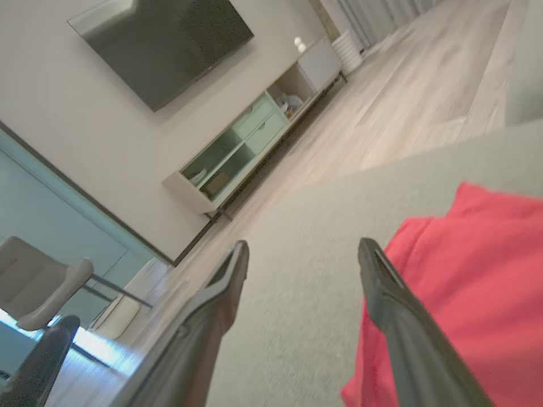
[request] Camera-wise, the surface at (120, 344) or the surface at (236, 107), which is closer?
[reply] That's the surface at (120, 344).
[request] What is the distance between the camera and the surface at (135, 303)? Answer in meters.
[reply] Depth: 2.17m.
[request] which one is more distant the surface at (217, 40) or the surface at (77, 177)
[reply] The surface at (217, 40), by depth.
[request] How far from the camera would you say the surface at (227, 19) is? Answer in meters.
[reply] 2.47m.
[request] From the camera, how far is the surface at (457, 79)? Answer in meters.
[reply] 1.23m, roughly.
